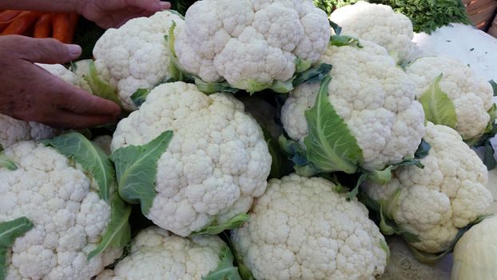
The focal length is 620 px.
### Width across the white cauliflower floret seen at x=199, y=155, please.
Close to 16.0 cm.

### distance camera the white cauliflower floret seen at x=199, y=155
The camera is 64.6 cm from the white cauliflower floret seen at x=199, y=155.

